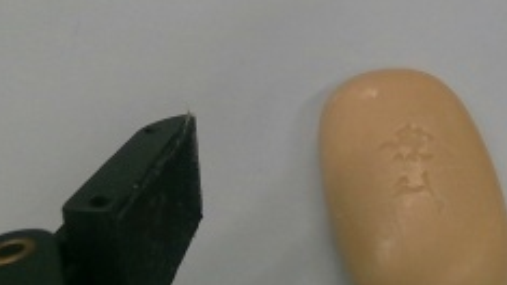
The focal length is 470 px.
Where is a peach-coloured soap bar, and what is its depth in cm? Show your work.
Position in the image: (410, 182)
Edge pixels: (333, 220), (494, 177)
Apparent size = √((494 - 333)² + (220 - 177)²) = 167 px
True size ≈ 5.4 cm
Distance from the camera = focal length × true size / apparent size = 470 × 5.4 / 167 = 15.2 cm
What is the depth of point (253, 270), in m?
0.161
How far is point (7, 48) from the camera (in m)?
0.213
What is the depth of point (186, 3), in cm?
22.3
